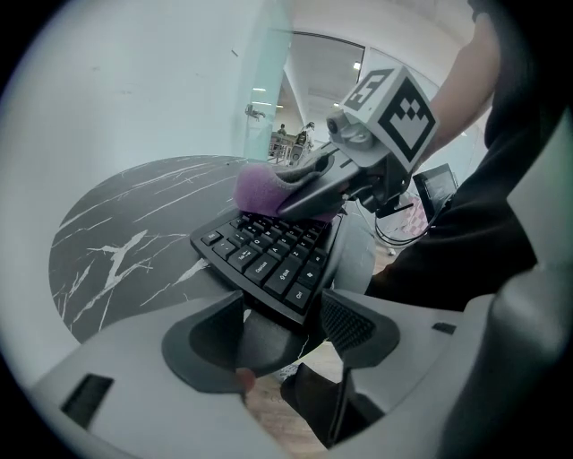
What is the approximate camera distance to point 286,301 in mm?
94

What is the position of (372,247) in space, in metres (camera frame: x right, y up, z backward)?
(0.144, -0.033, -0.200)

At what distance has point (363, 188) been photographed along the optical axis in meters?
0.13

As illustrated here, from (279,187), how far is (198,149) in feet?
2.62

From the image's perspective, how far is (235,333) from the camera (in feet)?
0.25

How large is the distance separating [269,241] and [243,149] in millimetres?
1002

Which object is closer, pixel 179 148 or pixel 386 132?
pixel 386 132

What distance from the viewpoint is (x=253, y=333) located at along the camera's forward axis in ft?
0.27

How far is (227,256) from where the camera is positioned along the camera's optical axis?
4.45 inches

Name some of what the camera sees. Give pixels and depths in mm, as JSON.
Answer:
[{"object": "keyboard", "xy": [268, 256], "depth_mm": 123}, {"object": "cloth", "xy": [259, 188], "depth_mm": 126}]

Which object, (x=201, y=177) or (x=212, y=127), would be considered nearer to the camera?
(x=201, y=177)

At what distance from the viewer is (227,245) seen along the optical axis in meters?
0.12

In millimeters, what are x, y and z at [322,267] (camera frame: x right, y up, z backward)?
(37, -39, -128)

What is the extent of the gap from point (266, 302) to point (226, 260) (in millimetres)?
49

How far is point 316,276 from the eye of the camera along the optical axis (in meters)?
0.12

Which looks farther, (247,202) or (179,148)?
(179,148)

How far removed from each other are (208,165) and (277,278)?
496 mm

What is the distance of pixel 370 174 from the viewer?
0.11 metres
